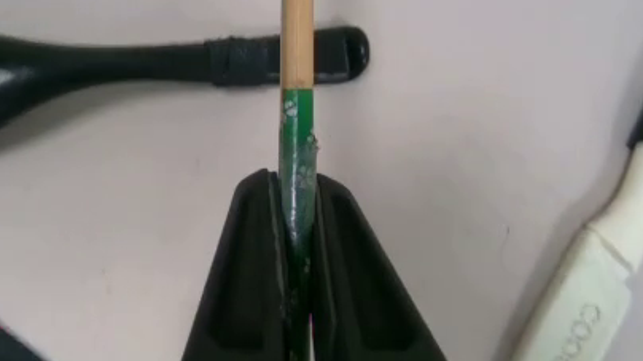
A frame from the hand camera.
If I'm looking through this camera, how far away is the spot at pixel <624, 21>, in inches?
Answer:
Approx. 9.7 in
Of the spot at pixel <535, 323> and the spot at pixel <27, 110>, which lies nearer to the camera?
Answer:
The spot at pixel <27, 110>
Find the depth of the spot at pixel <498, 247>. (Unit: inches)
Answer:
Approx. 8.7 in
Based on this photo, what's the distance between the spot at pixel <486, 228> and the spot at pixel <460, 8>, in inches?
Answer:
Approx. 3.6 in
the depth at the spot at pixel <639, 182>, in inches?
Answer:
Approx. 9.1 in
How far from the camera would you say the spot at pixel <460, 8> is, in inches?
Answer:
Approx. 8.9 in
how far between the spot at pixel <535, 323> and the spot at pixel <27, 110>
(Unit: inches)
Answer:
Approx. 7.9 in
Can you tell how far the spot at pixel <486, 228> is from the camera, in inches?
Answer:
Approx. 8.7 in
